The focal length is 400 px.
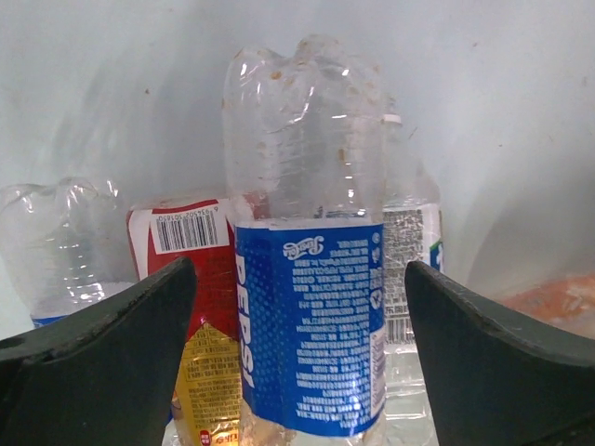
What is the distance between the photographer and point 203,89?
0.779 ft

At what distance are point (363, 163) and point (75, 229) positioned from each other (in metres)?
0.143

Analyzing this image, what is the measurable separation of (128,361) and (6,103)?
21.1 cm

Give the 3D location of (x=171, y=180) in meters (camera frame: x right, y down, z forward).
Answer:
(-0.076, -0.025, 0.241)

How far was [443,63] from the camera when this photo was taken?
0.802 feet

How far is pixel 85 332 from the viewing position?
0.085 metres

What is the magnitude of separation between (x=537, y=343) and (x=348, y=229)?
7.4cm

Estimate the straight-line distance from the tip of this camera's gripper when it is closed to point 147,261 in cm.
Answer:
7.3

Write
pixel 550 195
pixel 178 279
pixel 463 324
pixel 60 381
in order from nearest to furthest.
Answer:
pixel 60 381 → pixel 463 324 → pixel 178 279 → pixel 550 195

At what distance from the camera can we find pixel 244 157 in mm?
146

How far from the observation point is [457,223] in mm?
253

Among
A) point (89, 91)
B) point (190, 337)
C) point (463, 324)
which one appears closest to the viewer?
point (463, 324)

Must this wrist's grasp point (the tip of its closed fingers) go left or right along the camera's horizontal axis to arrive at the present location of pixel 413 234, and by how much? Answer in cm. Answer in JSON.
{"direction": "right", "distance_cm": 5.4}

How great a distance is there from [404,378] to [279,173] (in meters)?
0.124

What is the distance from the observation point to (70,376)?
0.247 feet

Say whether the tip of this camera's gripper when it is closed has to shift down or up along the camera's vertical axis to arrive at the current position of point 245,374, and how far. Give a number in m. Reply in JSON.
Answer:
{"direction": "down", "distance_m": 0.043}

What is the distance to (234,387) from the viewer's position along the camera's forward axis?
190 millimetres

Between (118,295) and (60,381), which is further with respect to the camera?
(118,295)

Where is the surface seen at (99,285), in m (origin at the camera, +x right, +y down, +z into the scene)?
(-0.096, 0.031, 0.195)

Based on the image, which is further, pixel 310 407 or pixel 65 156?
pixel 65 156

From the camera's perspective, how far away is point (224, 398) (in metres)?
0.191

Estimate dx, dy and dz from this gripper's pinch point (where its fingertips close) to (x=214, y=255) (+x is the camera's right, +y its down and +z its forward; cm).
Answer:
(-3.6, -0.4, 2.8)

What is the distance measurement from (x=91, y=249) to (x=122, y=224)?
2.0 centimetres

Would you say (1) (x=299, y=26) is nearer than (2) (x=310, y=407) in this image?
No

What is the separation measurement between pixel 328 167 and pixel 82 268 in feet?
0.436

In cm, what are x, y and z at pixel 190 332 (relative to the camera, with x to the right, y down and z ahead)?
(-4.9, 5.0, 18.4)

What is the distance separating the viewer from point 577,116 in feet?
0.827
